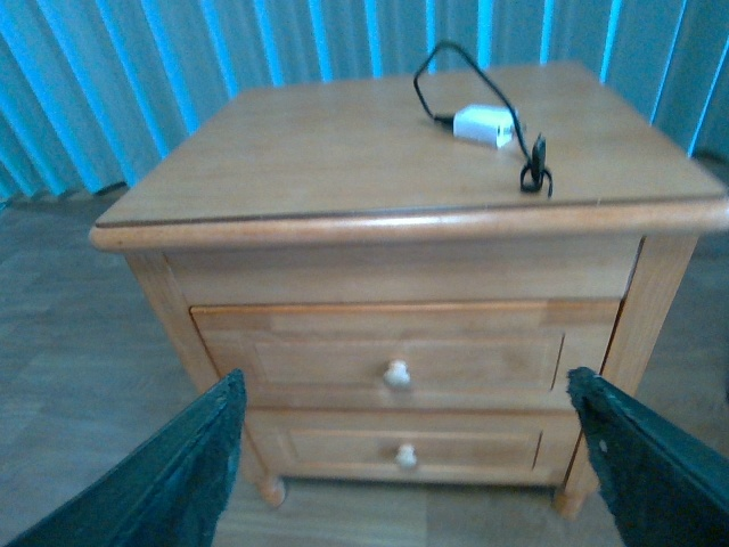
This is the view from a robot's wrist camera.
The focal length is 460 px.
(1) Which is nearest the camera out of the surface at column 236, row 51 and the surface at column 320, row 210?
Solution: The surface at column 320, row 210
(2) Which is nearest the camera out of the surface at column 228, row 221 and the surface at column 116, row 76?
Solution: The surface at column 228, row 221
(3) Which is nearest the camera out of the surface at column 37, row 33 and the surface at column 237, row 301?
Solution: The surface at column 237, row 301
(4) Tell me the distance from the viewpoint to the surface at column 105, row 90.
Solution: 1.39 metres
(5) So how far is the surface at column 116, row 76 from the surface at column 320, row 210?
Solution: 1.36 metres
